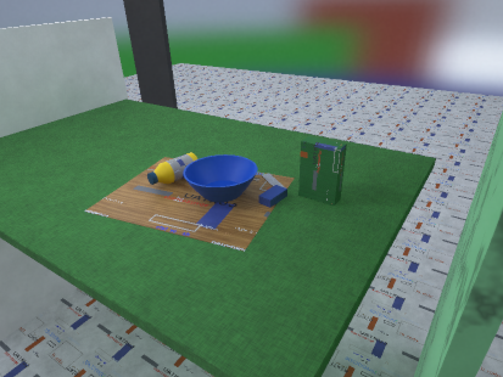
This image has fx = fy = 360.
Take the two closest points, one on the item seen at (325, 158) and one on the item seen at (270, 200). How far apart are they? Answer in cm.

2.7

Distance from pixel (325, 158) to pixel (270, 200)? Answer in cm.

14.8

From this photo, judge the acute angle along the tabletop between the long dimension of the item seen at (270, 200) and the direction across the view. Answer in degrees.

50

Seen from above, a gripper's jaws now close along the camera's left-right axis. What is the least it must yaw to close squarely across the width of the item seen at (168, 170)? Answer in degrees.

48

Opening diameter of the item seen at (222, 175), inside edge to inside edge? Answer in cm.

16.4

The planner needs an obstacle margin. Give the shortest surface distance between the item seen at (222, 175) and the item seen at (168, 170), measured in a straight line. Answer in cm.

3.3

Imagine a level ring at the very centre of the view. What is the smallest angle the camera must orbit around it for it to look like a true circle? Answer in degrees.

61

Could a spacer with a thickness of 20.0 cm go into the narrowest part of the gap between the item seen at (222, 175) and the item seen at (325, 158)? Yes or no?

No.

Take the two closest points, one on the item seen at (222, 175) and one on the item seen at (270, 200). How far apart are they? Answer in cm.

3.4

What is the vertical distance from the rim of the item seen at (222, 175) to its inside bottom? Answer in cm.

5.4

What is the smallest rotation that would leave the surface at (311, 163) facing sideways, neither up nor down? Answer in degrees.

0

